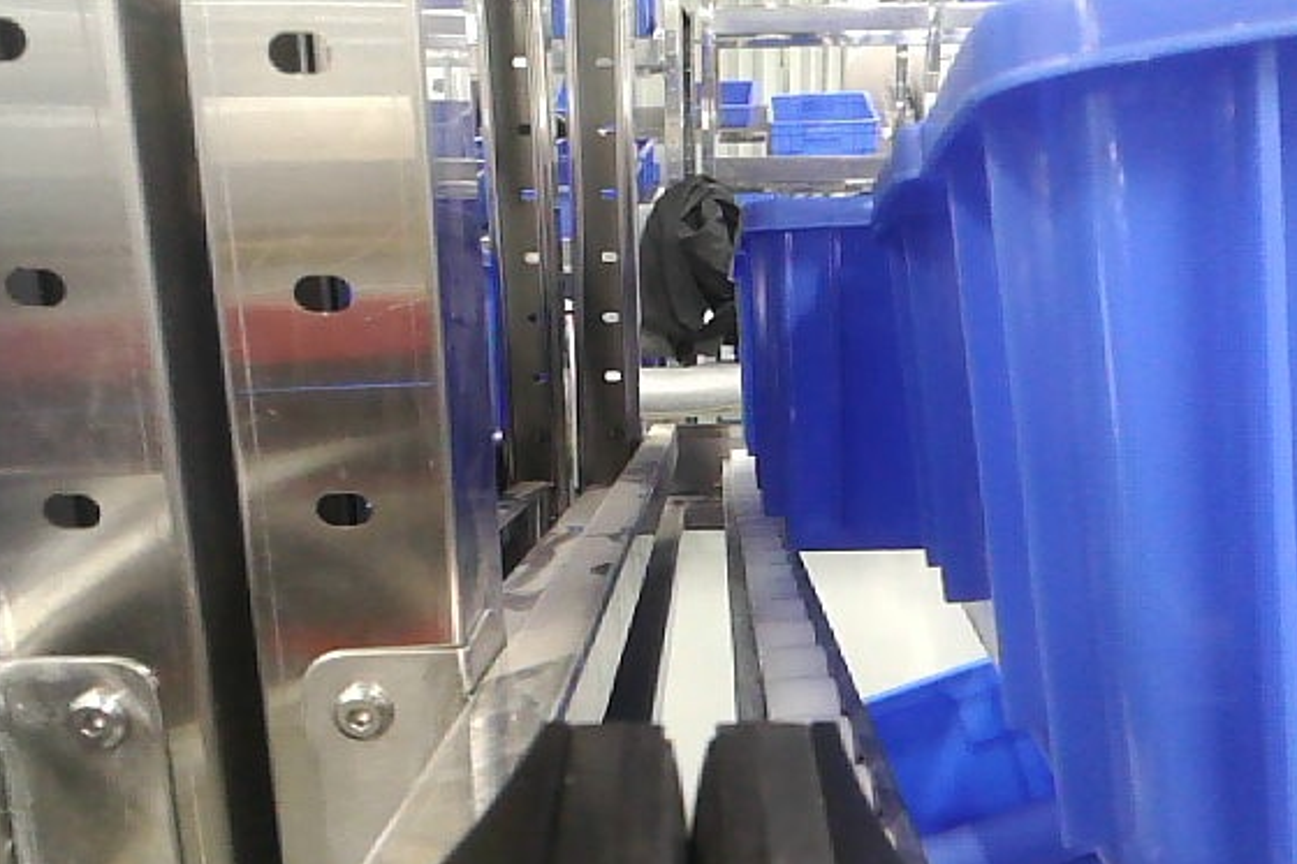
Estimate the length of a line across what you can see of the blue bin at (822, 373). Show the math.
Actual size ≈ 16.6 cm
Edges: (805, 197), (840, 547)
Size in pixels = √((840 - 805)² + (547 - 197)²) = 352 px
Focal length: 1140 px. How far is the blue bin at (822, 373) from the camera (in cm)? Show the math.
Depth = focal length · actual size / size in pixels = 1140 · 16.6 / 352 = 53.8 cm
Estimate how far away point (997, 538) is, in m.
0.272
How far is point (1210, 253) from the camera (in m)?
0.185
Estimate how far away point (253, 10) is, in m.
0.233
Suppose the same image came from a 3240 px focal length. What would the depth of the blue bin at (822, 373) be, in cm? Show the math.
Depth = focal length · actual size / size in pixels = 3240 · 16.6 / 352 = 152.8 cm
